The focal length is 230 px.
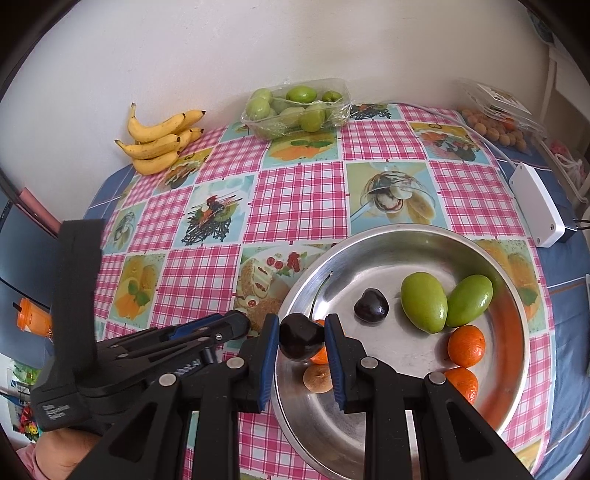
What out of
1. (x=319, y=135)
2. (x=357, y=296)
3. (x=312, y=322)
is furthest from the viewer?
(x=319, y=135)

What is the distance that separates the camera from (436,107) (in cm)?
32.6

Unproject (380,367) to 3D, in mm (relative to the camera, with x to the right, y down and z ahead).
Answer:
(31, 41, 76)

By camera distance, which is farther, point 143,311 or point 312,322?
point 143,311

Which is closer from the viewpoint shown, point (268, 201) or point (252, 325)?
point (252, 325)

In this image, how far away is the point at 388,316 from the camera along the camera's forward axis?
192 millimetres

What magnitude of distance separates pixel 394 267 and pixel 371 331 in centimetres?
6.7

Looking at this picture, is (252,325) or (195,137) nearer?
(252,325)

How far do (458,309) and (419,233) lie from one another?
3.10 inches

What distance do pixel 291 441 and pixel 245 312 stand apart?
0.14 m

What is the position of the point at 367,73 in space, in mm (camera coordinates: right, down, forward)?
(133, -362, 314)

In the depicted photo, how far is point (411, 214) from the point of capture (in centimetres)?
23.4

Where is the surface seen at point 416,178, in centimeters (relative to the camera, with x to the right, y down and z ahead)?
(15.3, -10.6, 25.4)

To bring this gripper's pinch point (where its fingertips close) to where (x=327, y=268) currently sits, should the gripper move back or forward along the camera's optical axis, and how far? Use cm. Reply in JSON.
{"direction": "forward", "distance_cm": 7.0}

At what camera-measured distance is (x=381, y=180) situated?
0.27 meters

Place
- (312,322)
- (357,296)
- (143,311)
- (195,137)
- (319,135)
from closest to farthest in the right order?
(312,322), (357,296), (143,311), (319,135), (195,137)

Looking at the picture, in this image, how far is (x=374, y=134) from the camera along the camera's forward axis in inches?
12.32

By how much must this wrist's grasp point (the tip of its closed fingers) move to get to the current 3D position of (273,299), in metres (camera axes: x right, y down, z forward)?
(-0.027, 0.004, 0.098)

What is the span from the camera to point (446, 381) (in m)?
0.06

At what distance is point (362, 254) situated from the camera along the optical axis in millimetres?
205

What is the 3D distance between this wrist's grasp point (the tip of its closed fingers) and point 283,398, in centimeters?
7.8

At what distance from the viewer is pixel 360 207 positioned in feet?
0.83

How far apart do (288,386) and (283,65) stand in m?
0.51

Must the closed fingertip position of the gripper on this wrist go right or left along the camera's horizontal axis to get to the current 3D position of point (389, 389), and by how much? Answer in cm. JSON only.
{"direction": "right", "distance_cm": 2.9}

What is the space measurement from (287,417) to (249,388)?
0.347ft

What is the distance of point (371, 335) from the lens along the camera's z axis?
0.19 m
